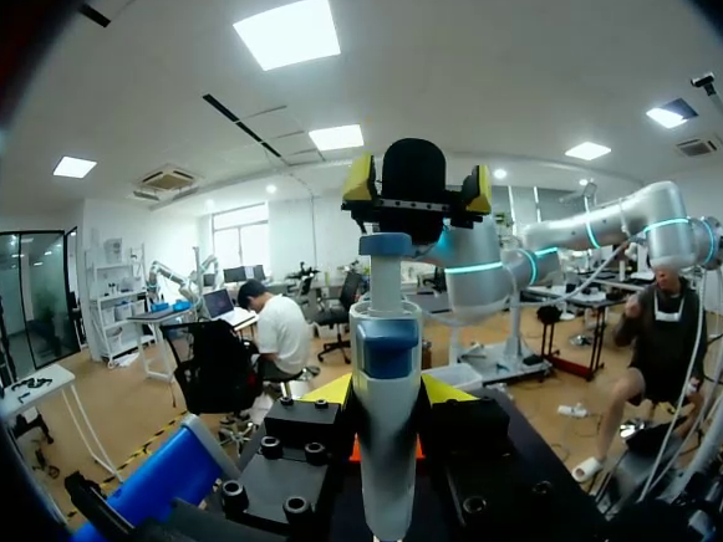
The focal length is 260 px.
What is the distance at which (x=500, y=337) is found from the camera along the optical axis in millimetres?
3043

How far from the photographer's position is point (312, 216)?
5.267 metres

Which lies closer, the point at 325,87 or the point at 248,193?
the point at 325,87

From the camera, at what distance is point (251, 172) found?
3749mm

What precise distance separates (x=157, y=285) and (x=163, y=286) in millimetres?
1179

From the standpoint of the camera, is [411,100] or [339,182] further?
[339,182]

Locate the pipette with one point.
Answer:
(385, 378)

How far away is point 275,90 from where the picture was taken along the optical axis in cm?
177.3

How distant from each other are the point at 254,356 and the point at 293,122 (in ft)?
7.542

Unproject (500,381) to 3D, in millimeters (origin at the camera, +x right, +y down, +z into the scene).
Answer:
(1181, 950, 1901)

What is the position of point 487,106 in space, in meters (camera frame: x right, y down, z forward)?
(1.249, -1.725, 2.113)

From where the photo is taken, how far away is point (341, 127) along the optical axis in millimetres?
2622

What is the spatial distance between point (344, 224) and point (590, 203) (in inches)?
230.41

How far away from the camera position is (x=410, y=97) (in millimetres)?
2092

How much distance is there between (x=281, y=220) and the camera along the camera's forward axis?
17.450 ft

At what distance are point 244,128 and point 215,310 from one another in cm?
185.9

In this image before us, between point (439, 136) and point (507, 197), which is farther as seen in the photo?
point (507, 197)

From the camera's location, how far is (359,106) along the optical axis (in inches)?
88.35
